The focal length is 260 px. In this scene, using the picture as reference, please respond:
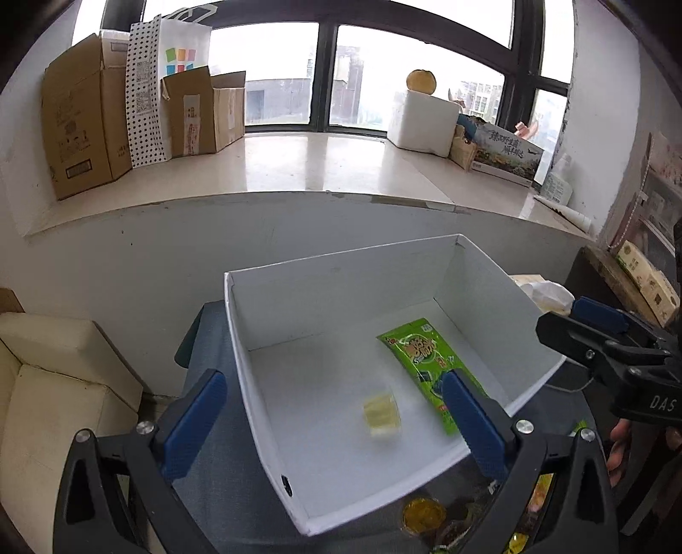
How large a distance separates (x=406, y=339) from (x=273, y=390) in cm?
16.5

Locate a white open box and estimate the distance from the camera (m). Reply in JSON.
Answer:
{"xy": [341, 259], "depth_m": 0.257}

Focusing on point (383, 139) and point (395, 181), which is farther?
point (383, 139)

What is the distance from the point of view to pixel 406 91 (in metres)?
0.525

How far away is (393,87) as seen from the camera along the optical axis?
660 mm

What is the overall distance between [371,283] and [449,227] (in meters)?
0.199

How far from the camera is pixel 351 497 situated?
187mm

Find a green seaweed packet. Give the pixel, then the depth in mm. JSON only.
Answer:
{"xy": [422, 358], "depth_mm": 289}

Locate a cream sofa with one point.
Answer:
[51,384]

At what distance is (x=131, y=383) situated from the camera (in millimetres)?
567

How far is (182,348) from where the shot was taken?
1.526 feet

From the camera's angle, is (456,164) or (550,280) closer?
(550,280)

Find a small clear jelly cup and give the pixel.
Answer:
[382,414]

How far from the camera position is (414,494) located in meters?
0.191

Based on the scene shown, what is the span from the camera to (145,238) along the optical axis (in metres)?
0.328

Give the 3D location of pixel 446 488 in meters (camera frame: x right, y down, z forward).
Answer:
(0.112, 0.197, 0.194)

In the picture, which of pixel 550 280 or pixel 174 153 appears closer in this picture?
pixel 174 153

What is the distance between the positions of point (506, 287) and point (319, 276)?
0.216 meters

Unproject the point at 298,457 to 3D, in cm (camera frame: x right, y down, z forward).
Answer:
(-3.6, 15.5, 21.2)

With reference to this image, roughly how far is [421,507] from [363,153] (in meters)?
0.642

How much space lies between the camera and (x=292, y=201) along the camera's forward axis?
338 mm
